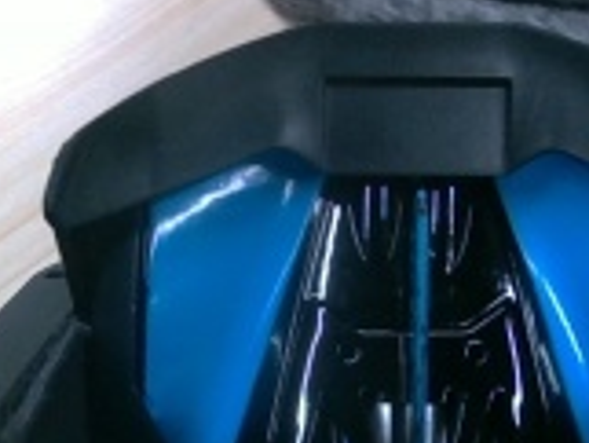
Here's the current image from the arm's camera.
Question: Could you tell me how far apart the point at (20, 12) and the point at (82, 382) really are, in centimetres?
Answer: 23.4

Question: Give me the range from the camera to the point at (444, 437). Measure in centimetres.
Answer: 7.0

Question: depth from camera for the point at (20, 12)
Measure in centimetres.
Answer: 28.0

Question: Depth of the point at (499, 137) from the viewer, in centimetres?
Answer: 7.1

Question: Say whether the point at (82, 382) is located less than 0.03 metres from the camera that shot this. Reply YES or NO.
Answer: NO

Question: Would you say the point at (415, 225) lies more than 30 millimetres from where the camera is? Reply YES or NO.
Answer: YES

